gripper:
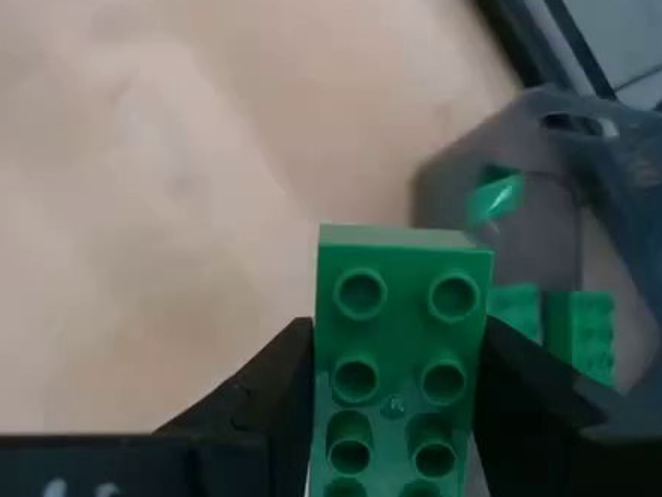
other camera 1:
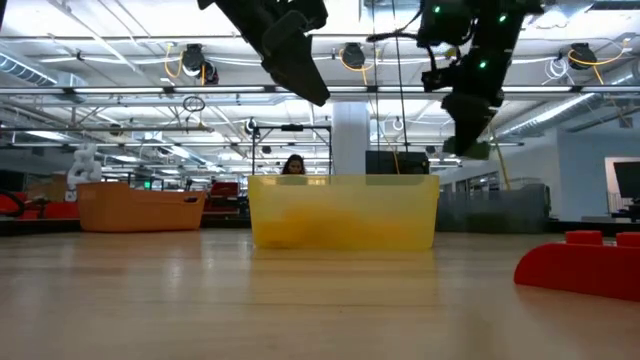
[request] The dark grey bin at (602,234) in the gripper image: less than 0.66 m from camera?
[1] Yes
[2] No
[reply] [1]
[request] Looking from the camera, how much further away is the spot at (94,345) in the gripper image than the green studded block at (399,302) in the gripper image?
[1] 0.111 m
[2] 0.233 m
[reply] [1]
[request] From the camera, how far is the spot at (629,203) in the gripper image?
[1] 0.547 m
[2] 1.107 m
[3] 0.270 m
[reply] [3]
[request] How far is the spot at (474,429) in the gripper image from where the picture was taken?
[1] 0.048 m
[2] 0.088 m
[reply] [2]
